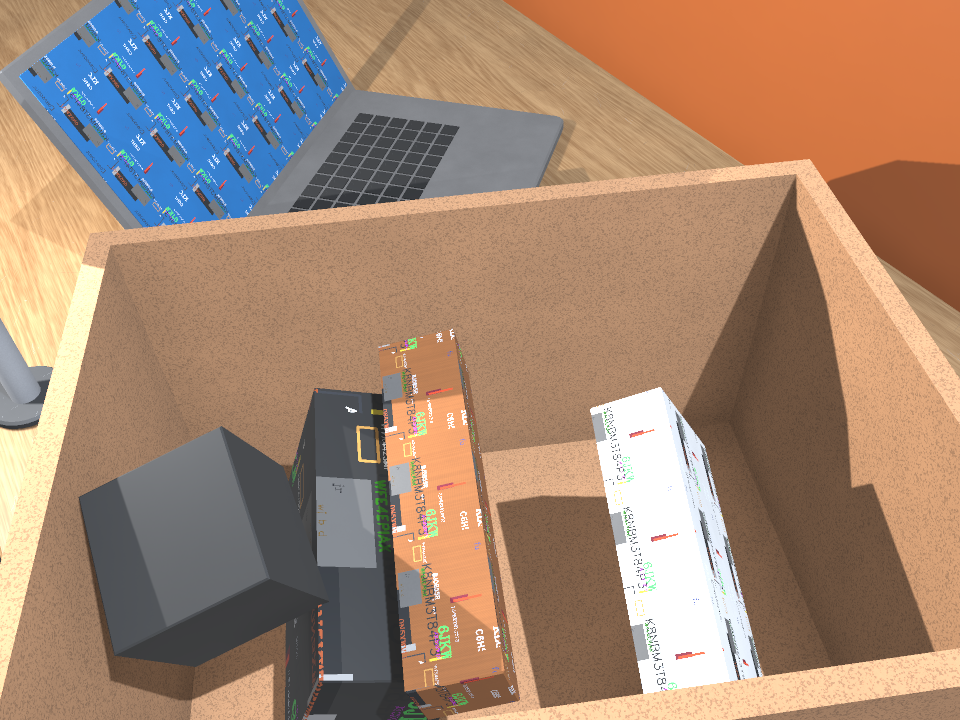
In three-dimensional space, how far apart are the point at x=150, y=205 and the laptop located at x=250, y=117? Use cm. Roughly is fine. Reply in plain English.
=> About 16 centimeters apart.
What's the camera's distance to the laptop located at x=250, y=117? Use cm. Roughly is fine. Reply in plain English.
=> About 84 centimeters.
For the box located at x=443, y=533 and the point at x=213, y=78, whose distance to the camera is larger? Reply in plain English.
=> It would be the point at x=213, y=78.
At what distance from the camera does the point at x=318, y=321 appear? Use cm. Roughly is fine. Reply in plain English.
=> It's 53 centimeters away.
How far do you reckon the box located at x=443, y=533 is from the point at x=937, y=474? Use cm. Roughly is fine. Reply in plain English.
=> I'd say 22 centimeters.
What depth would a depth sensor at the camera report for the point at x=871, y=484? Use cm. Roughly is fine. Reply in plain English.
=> Maybe 45 centimeters.
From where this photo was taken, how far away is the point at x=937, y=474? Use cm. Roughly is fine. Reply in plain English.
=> Approximately 39 centimeters.
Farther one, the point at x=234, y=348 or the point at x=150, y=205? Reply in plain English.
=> the point at x=150, y=205
